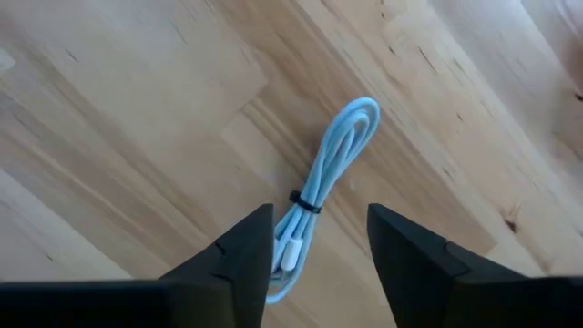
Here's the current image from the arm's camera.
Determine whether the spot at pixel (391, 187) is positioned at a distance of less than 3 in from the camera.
No
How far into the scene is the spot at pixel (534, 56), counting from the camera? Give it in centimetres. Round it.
About 17 cm.
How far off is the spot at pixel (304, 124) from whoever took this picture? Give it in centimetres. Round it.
Approximately 16 cm.
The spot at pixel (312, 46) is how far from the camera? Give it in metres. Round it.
The camera is 0.16 m from the spot at pixel (312, 46).
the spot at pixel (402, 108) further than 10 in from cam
No
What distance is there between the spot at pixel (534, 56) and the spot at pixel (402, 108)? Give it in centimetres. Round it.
Straight line: 9 cm.
